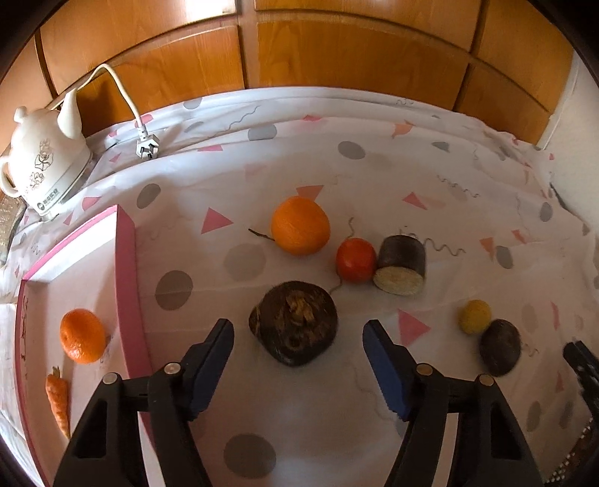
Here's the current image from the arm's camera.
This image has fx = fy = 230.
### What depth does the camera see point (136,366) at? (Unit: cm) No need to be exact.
10 cm

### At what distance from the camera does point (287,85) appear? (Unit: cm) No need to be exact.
28 cm

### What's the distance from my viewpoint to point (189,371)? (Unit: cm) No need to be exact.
7 cm

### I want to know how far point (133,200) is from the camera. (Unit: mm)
189 mm

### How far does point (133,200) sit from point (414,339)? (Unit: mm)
281 mm

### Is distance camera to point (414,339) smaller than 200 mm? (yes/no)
Yes

